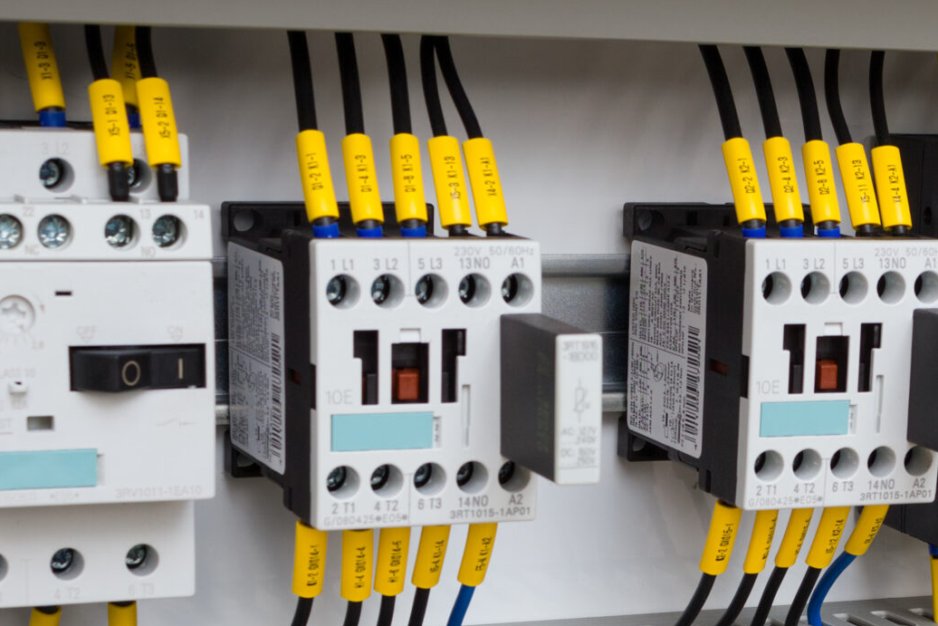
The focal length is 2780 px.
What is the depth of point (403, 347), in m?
0.546
